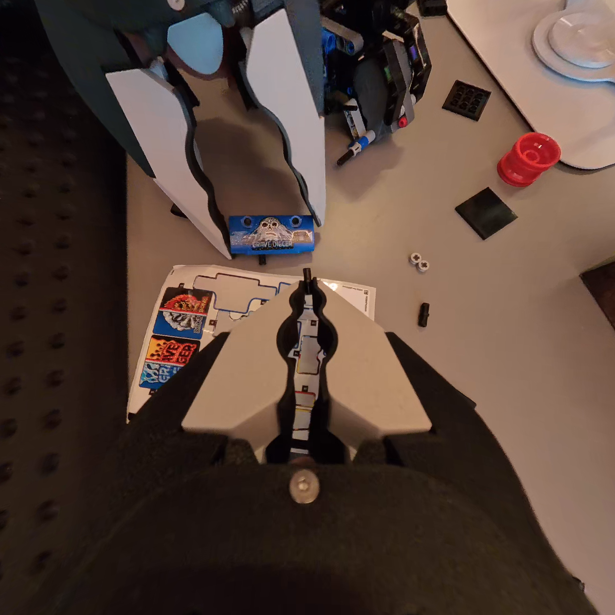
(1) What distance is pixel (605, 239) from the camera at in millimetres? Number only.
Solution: 188
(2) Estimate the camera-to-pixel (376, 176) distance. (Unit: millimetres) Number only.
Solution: 204
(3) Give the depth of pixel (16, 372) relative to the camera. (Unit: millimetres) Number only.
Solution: 147
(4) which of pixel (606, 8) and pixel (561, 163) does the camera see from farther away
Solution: pixel (606, 8)
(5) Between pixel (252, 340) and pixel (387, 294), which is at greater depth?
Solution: pixel (387, 294)
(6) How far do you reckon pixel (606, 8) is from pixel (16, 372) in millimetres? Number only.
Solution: 549
